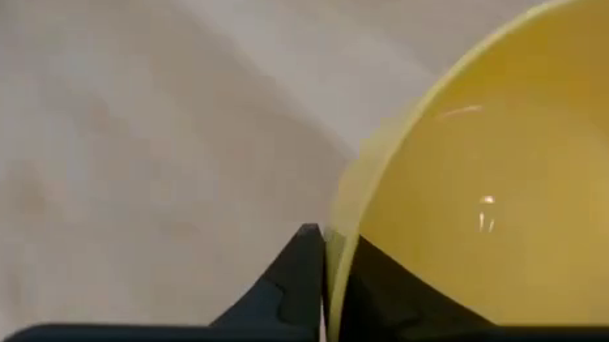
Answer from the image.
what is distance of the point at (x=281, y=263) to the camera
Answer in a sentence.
Measured from the camera, the point at (x=281, y=263) is 8.1 cm away.
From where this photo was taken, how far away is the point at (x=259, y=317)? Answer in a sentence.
The point at (x=259, y=317) appears at a camera distance of 6.0 cm.
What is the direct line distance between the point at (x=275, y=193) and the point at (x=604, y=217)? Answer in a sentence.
The distance from the point at (x=275, y=193) to the point at (x=604, y=217) is 12.1 cm.
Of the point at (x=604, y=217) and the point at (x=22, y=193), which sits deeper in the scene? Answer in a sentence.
Between the point at (x=604, y=217) and the point at (x=22, y=193), the object deeper in the scene is the point at (x=22, y=193).
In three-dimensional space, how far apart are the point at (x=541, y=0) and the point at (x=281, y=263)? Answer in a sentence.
Measured in 3D, the distance from the point at (x=541, y=0) to the point at (x=281, y=263) is 16.0 cm.
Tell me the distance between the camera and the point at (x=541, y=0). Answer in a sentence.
The depth of the point at (x=541, y=0) is 17.3 cm.
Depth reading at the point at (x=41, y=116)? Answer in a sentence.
Looking through the camera, the point at (x=41, y=116) is about 27.0 cm away.
